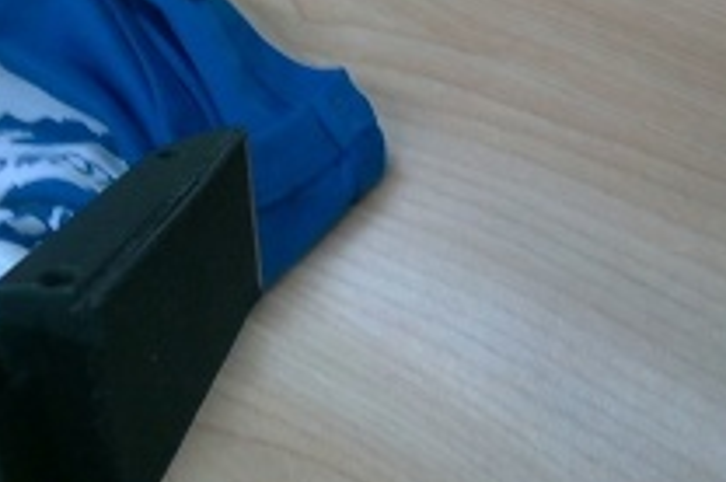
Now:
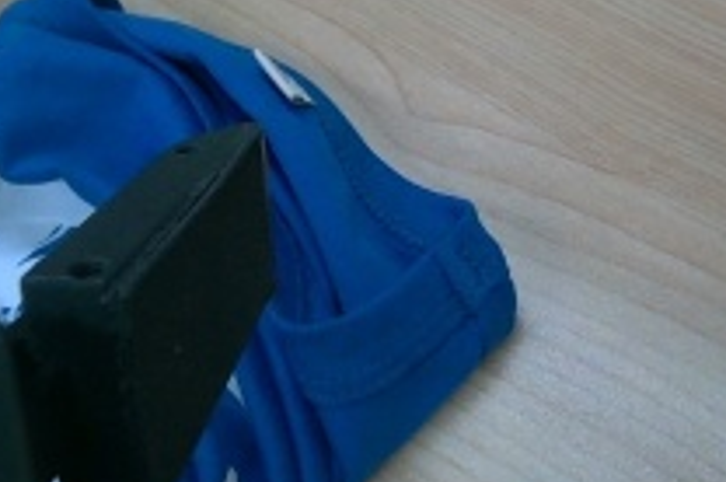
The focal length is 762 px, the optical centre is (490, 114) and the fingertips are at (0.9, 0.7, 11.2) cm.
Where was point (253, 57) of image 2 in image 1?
out of view
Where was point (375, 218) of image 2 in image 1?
[263, 86]
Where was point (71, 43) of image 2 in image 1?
out of view
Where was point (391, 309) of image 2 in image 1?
[272, 143]
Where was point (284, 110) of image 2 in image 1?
out of view
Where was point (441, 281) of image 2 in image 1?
[316, 124]
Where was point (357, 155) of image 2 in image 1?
[248, 39]
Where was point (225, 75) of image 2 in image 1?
out of view
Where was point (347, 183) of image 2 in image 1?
[238, 58]
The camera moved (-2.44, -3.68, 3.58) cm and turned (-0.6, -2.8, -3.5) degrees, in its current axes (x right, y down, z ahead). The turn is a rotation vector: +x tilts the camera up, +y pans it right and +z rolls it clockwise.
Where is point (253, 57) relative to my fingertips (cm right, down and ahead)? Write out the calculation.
Same point in image 1: out of view, so can't triangulate
Depth by eye ≈ 17.8 cm
Right of the camera = (x − centre x) × depth / focal length = (253 − 490) × 17.8 / 762 = -5.5 cm
Down from the camera = (y − centre y) × depth / focal length = (57 − 114) × 17.8 / 762 = -1.3 cm
Offset = (right, down, depth) − fingertips = (-5.5, -1.3, 17.8) − (0.9, 0.7, 11.2) = (-6.4, -2.0, 6.6) cm
Between the fingers? no
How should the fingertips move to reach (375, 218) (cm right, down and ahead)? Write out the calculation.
Same point in image 1: (263, 86)
Lens distortion: small
Corrected for the turn = (263, 86) rotated by (0.6, 2.8, 3.5) degrees = (305, 66)
Disparity in y = 66 − 218 = -152 px
Pixels from centre = 66 − 114 = -48 px
Depth = (focal length × move down − pixels from centre × move ahead) / disparity = (762 × (-3.68) − (-48) × 3.58) / (-152) = (-2804.16 − (-171.84)) / (-152) = -2632.32 / (-152) = 17.3 cm
Right of the camera = (x − centre x) × depth / focal length = (375 − 490) × 17.3 / 762 = -2.6 cm
Down from the camera = (y − centre y) × depth / focal length = (218 − 114) × 17.3 / 762 = 2.4 cm
Offset = (right, down, depth) − fingertips = (-2.6, 2.4, 17.3) − (0.9, 0.7, 11.2) = (-3.5, 1.7, 6.1) cm
Between the fingers? no
